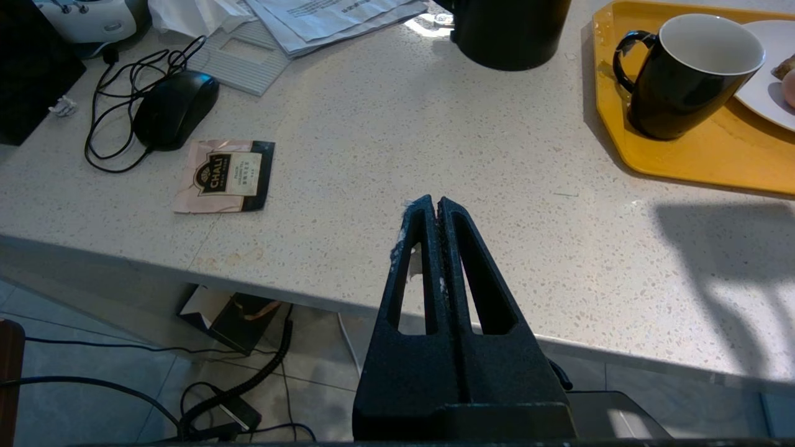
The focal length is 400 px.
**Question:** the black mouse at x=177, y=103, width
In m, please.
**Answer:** 0.069

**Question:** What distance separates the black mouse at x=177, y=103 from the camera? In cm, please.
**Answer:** 45.2

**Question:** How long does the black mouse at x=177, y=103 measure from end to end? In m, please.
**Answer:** 0.111

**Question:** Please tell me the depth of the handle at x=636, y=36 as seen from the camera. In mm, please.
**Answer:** 404

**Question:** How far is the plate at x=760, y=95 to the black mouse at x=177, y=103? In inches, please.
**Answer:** 26.1

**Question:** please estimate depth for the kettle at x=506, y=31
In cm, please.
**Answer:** 46.5

